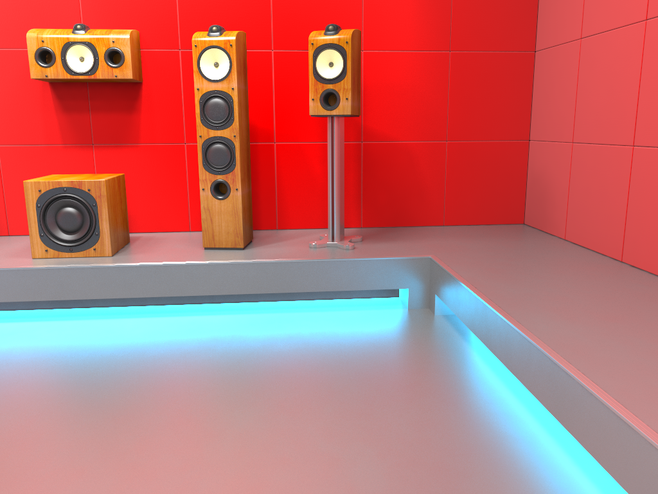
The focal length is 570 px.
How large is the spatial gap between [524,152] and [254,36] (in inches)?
66.7

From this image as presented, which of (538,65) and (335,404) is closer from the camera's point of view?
(335,404)

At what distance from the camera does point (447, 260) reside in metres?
2.55

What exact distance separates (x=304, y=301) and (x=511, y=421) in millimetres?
1333

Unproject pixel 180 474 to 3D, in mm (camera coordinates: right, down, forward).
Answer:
(-369, 563, 1412)

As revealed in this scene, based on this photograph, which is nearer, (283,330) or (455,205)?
(283,330)

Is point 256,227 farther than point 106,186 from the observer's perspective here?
Yes

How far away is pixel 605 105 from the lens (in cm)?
259

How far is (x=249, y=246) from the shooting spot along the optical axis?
9.48 feet

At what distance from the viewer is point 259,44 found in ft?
10.2

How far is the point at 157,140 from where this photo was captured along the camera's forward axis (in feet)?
10.4

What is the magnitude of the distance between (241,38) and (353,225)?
4.01 feet

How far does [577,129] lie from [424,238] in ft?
3.05

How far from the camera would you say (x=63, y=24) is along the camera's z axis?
3003 millimetres

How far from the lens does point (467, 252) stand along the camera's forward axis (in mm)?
2712

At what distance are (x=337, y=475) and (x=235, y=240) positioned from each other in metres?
1.57

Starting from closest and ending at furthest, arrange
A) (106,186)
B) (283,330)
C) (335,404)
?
(335,404), (283,330), (106,186)

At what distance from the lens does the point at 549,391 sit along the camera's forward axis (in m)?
1.50

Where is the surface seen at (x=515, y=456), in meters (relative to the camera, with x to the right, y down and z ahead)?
(0.48, 0.54, 1.48)

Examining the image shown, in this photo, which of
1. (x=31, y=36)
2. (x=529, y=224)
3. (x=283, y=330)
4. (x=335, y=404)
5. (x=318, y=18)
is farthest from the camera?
(x=529, y=224)

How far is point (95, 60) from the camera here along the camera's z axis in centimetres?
284

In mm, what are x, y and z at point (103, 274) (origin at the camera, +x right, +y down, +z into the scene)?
(-992, 120, 2503)

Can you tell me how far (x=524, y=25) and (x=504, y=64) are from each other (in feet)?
0.78
